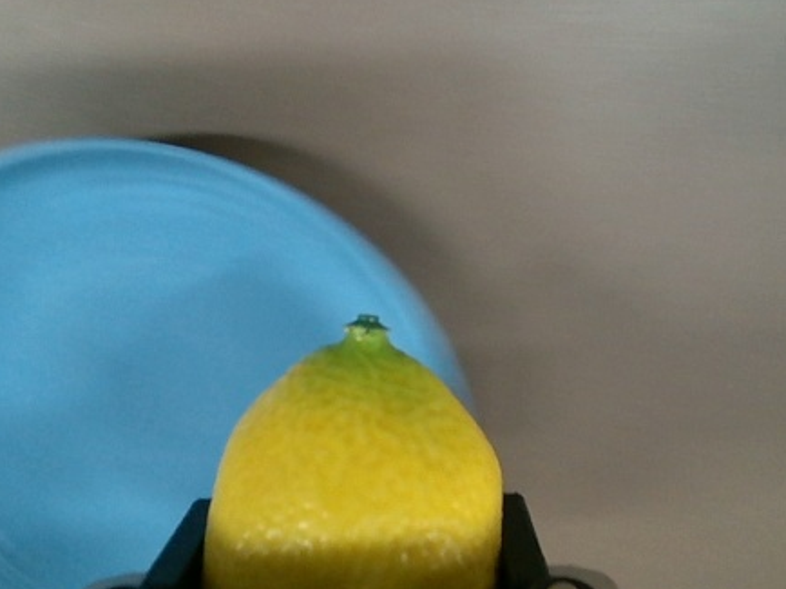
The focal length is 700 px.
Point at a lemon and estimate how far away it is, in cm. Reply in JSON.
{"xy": [354, 537], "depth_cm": 12.4}
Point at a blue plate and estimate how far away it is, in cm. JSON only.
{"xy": [57, 327], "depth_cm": 22.7}
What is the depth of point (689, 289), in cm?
21.9
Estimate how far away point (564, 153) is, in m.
0.21
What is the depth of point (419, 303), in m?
0.22
